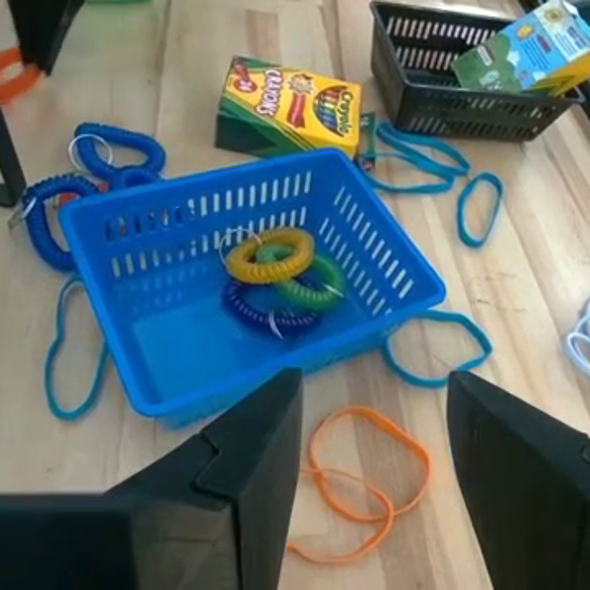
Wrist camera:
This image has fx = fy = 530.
| the yellow Crayola crayon box at pixel (290,108) horizontal side vs hand | Left. |
| camera range to the blue coil at pixel (68,182) | 0.294m. |
| the blue coil at pixel (68,182) horizontal side vs hand | Left. |
